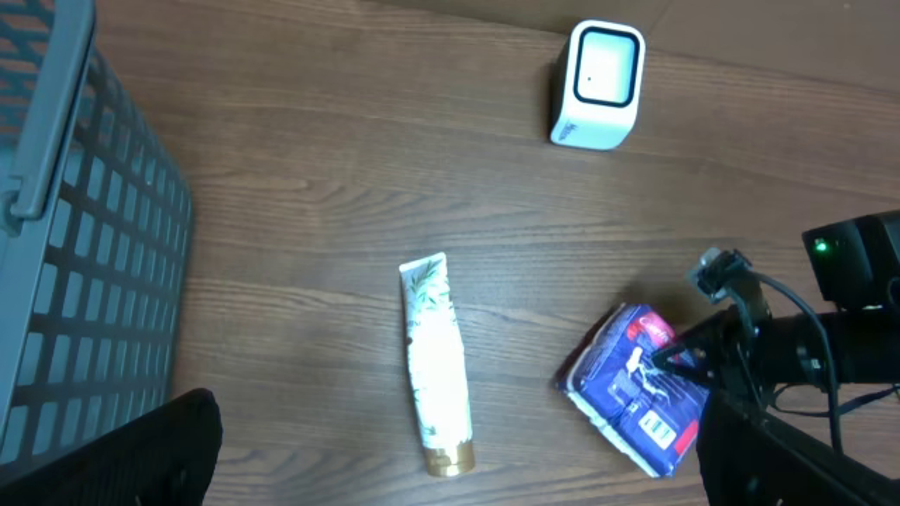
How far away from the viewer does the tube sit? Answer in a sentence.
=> Its depth is about 440 mm.
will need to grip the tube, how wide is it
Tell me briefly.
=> Looks like 52 mm.
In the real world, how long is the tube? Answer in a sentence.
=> My estimate is 209 mm.
